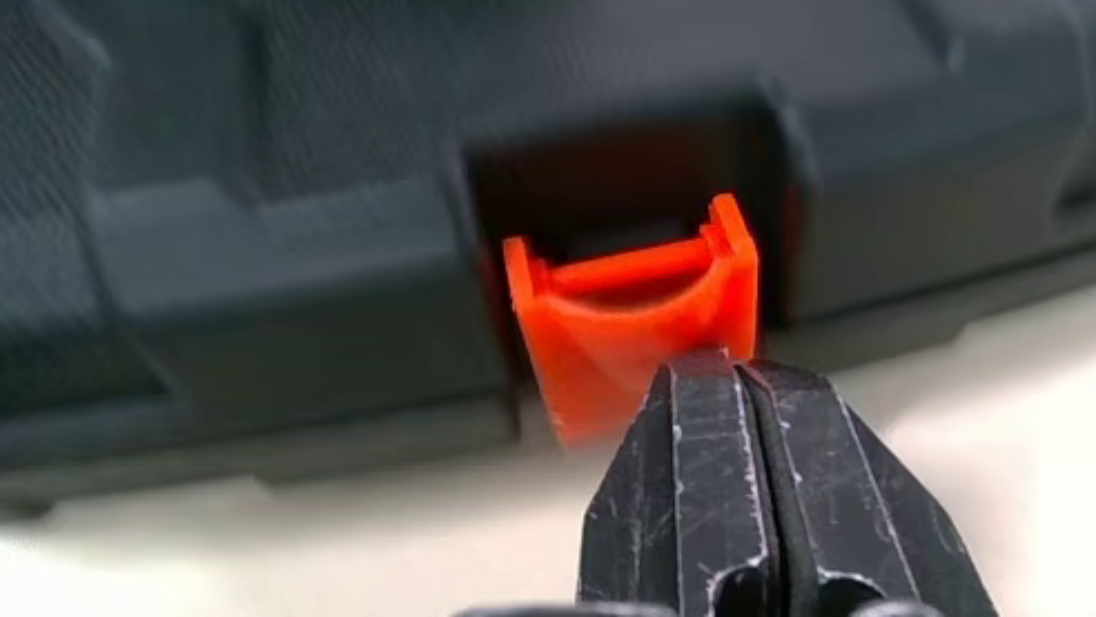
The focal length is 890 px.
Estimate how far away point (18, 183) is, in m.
0.09
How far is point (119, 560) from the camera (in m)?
0.12
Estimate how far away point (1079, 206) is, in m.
0.11
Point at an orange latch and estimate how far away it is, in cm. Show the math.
Pixel: (633, 304)
Endpoints: (525, 343), (759, 294)
Apparent size = sqrt((759 - 525)^2 + (343 - 294)^2) = 239 px
True size: about 2.5 cm
Depth = focal length * true size / apparent size = 890 * 2.5 / 239 = 9.3 cm
